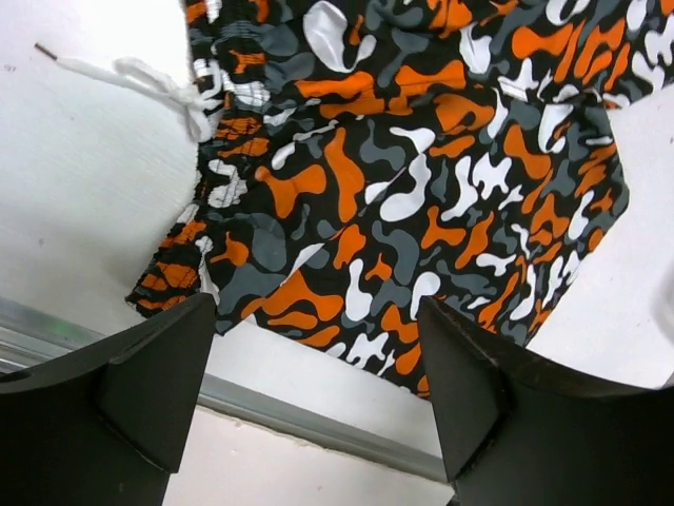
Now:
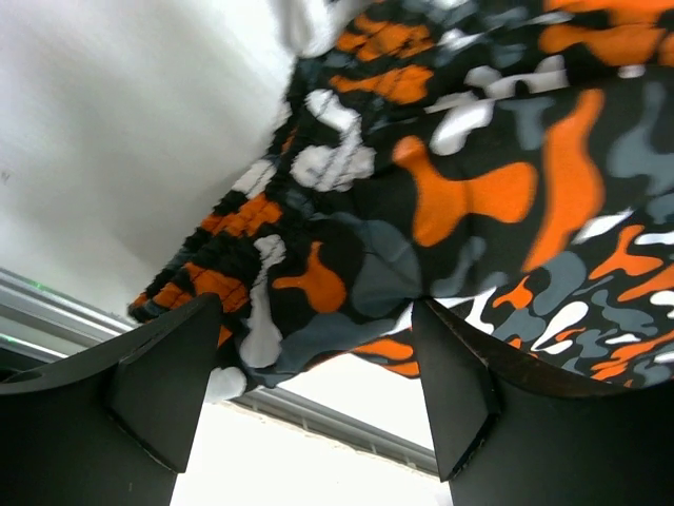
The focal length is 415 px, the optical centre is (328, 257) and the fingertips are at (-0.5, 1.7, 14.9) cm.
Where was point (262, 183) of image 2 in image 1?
[193, 215]
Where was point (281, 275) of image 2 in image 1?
[213, 256]
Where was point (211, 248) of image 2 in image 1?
[170, 252]
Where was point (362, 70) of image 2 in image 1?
[232, 144]
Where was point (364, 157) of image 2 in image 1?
[242, 183]
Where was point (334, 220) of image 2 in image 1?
[235, 219]
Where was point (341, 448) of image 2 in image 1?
[310, 446]
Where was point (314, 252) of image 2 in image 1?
[228, 237]
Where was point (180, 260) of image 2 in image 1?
[153, 264]
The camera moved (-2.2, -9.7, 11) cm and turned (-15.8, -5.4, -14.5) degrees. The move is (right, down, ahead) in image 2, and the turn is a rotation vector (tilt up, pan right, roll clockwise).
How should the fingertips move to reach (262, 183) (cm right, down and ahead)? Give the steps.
Same point in image 1: (193, 215)
Lens distortion: small
Without the rotation = (193, 215) rotated by (15.8, 5.4, 14.5) degrees = (256, 66)
Shift in y = 66 - 183 = -117 px
Pixels from centre = 66 - 257 = -191 px
Depth = (focal length * move down - pixels from centre * move ahead) / shift = (415 * (-9.7) - (-191) * 11) / (-117) = (-4025.5 - (-2101)) / (-117) = -1924.5 / (-117) = 16.4 cm
Right of the camera = (x - centre x) * depth / focal length = (262 - 328) * 16.4 / 415 = -2.6 cm
Down from the camera = (y - centre y) * depth / focal length = (183 - 257) * 16.4 / 415 = -2.9 cm
Offset = (right, down, depth) - fingertips = (-2.6, -2.9, 16.4) - (-0.5, 1.7, 14.9) = (-2.1, -4.6, 1.5) cm
Would closing now pinch that exact spot? no
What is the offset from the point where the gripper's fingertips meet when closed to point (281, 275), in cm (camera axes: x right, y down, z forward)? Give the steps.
Same point in image 1: (213, 256)
Lens distortion: small
Without the rotation = (213, 256) rotated by (15.8, 5.4, 14.5) degrees = (268, 116)
Shift in y = 116 - 275 = -159 px
Pixels from centre = 116 - 257 = -141 px
Depth = (focal length * move down - pixels from centre * move ahead) / shift = (415 * (-9.7) - (-141) * 11) / (-159) = (-4025.5 - (-1551)) / (-159) = -2474.5 / (-159) = 15.6 cm
Right of the camera = (x - centre x) * depth / focal length = (281 - 328) * 15.6 / 415 = -1.8 cm
Down from the camera = (y - centre y) * depth / focal length = (275 - 257) * 15.6 / 415 = 0.7 cm
Offset = (right, down, depth) - fingertips = (-1.8, 0.7, 15.6) - (-0.5, 1.7, 14.9) = (-1.3, -1.0, 0.7) cm
Would closing now pinch that exact spot? maybe
